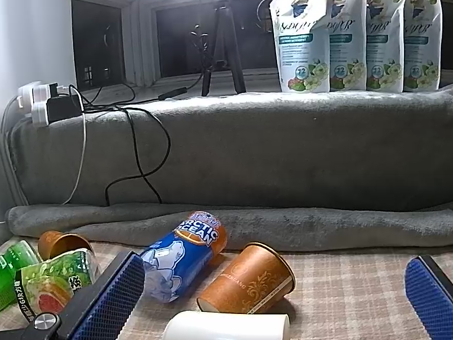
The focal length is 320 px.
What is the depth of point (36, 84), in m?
0.473
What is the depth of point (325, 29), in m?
0.476
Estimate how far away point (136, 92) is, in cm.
105.0
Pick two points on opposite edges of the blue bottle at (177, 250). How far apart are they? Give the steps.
Actual span ≈ 6.1 cm
Edges: (165, 235), (197, 277)
Span in the image = √((197 − 165)² + (277 − 235)²) = 53 px
